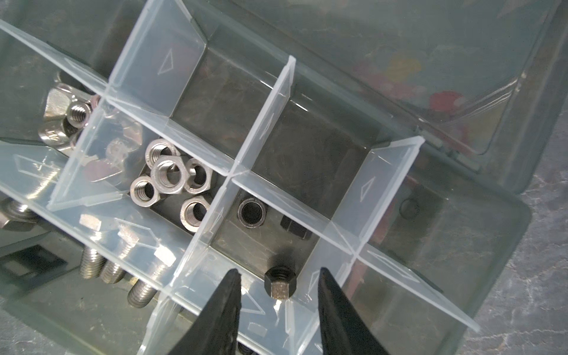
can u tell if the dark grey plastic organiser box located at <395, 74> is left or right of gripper right
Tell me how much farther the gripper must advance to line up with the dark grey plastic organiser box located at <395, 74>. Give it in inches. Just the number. 4.0
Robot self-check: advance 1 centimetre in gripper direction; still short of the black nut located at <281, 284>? Yes
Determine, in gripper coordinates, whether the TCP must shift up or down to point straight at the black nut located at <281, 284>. down
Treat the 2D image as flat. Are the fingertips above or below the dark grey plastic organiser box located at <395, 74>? Below
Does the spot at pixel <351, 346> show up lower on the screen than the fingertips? Yes
